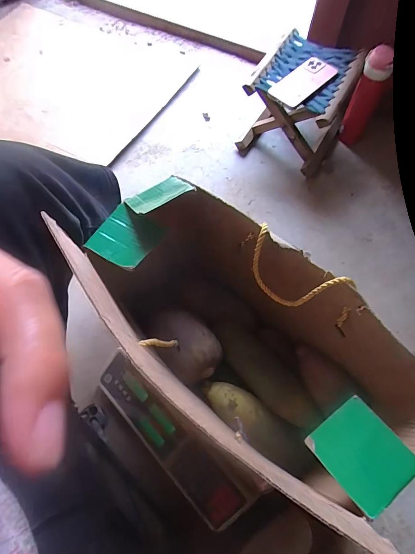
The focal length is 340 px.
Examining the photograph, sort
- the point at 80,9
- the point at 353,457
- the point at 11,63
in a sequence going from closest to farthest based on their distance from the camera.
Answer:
the point at 353,457, the point at 11,63, the point at 80,9

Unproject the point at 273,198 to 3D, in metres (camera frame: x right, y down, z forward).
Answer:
(0.167, -0.199, 0.864)

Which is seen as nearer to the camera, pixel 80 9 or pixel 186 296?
pixel 186 296

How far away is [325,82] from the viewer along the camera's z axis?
765mm

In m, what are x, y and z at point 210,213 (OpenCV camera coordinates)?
(0.003, -0.073, 0.390)

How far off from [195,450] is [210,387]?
166mm

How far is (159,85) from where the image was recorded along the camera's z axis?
126.3 cm

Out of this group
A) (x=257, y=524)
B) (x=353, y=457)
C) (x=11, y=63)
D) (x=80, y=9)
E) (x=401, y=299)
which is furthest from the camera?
(x=80, y=9)

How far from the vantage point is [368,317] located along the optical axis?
329 mm

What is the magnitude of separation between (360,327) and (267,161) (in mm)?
674

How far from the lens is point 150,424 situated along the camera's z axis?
578 mm

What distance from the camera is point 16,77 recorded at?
1133 millimetres

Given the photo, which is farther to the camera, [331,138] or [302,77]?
[331,138]

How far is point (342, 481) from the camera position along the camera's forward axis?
27.8 centimetres

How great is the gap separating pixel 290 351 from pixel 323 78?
0.628 metres

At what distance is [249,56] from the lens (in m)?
1.113

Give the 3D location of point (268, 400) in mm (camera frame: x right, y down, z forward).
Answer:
(81, 164, 456)

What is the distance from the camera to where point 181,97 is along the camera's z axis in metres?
1.026

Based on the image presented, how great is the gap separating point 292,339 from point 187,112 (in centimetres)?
76.3

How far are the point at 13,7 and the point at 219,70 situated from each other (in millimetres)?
811

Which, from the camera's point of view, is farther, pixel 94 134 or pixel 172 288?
pixel 94 134

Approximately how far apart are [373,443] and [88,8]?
1.531m

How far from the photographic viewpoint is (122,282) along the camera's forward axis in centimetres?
51.3
